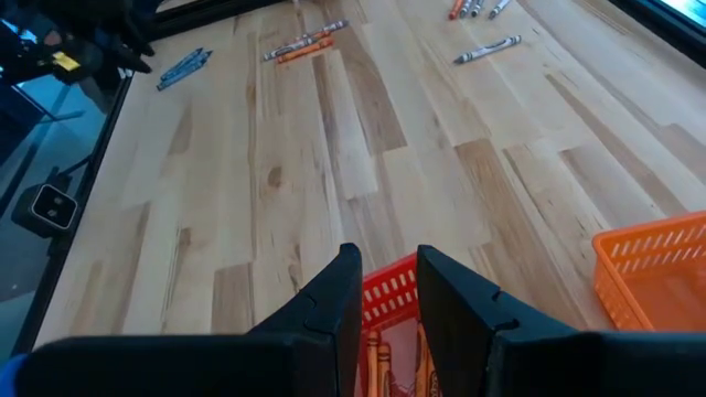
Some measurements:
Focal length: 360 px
Tell me whether the red basket @ (391, 298) needs to go down or up in the image to reach the grey crayon @ (505, 43). Format: JSON
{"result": "up"}
So in this frame, is the grey crayon @ (505, 43) off to the left or the right of the gripper? Format: JSON
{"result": "right"}
To reach where the red basket @ (391, 298) sits, must the grey crayon @ (505, 43) move closer to the camera or farther from the camera? Format: JSON
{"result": "closer"}
in this photo, which way does the grey crayon @ (505, 43) have to slide to end up at the red basket @ (391, 298): right or left? Format: JSON
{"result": "left"}
